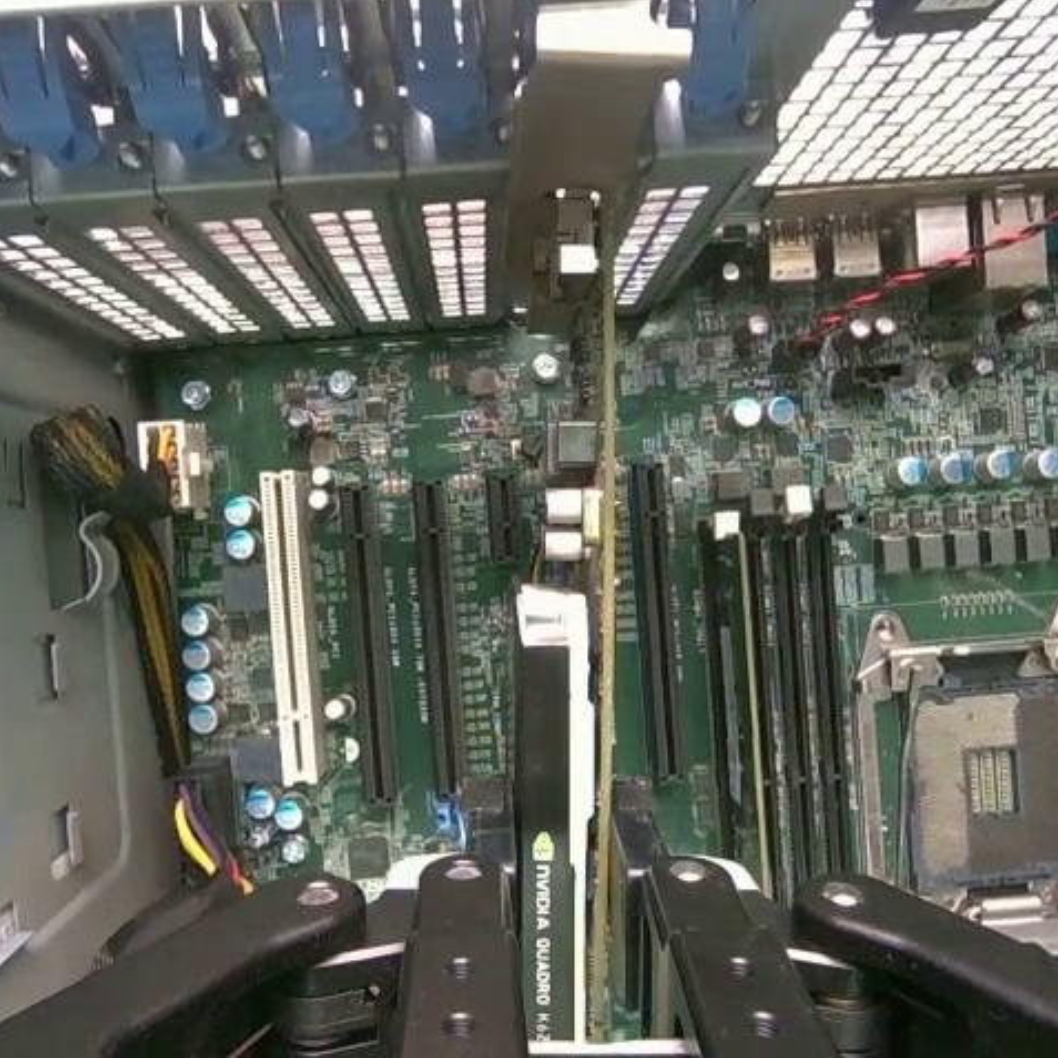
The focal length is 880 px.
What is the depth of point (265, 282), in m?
0.195
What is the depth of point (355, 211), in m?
0.157
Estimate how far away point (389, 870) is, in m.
0.251
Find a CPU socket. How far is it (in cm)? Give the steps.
Location: (990, 770)
Edge pixels: (981, 641), (1000, 907)
Apparent size = √((1000 − 981)² + (907 − 641)²) = 267 px
Real size ≈ 7.8 cm
Depth = focal length × real size / apparent size = 880 × 7.8 / 267 = 25.7 cm
